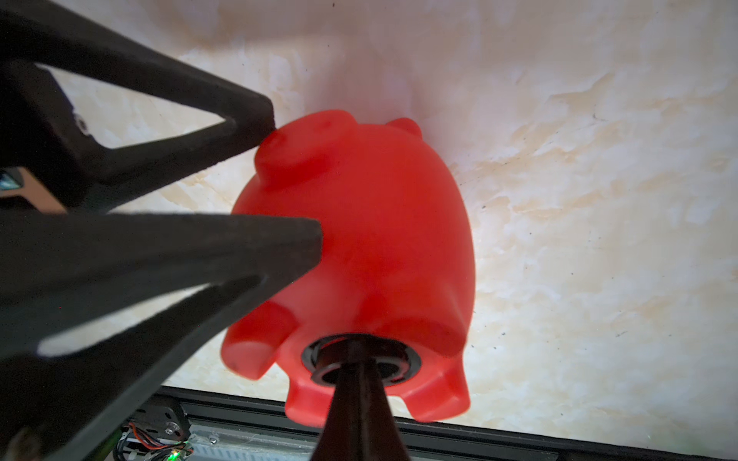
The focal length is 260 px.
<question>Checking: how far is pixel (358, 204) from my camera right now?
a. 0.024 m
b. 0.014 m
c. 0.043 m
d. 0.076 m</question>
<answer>d</answer>
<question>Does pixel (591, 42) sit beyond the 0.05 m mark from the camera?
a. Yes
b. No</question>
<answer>a</answer>
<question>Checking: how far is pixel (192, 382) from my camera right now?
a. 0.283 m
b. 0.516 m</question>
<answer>a</answer>
